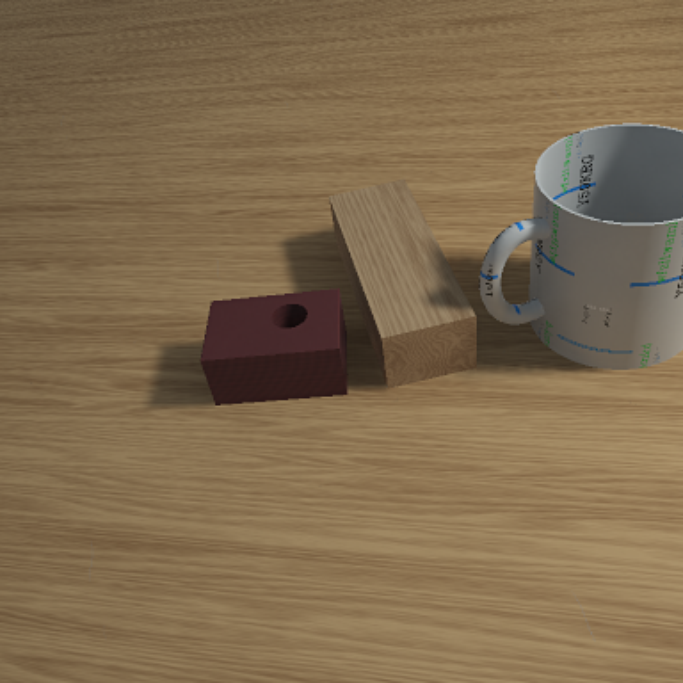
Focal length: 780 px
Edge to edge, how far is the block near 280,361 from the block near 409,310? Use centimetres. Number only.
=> 1.1
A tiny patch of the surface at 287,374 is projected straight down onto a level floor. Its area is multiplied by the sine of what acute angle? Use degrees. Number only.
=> 0
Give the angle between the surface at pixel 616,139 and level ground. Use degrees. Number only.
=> 90
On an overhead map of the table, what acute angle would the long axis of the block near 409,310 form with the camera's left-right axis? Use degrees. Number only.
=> 78
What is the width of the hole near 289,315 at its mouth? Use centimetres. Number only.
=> 1.9
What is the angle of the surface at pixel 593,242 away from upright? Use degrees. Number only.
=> 0
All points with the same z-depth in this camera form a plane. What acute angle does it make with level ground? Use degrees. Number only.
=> 47
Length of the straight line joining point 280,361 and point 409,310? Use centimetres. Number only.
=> 6.9
